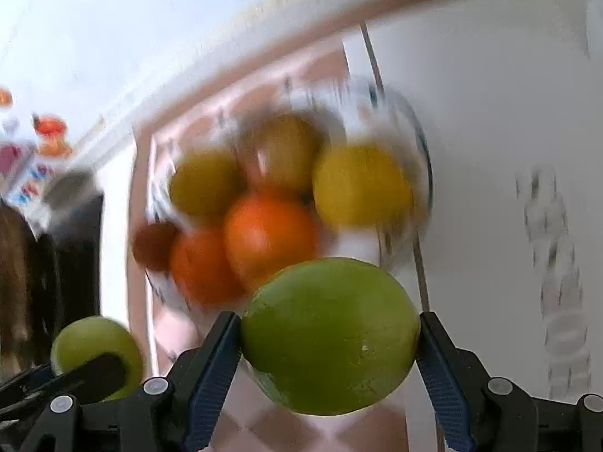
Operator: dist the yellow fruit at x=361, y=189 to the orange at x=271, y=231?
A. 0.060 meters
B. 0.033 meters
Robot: A. 0.060 meters
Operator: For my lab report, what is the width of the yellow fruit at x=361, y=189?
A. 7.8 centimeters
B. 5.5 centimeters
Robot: B. 5.5 centimeters
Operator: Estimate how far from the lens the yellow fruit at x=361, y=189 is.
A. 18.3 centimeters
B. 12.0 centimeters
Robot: A. 18.3 centimeters
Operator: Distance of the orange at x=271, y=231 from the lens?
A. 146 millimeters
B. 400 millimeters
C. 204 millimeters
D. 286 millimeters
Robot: C. 204 millimeters
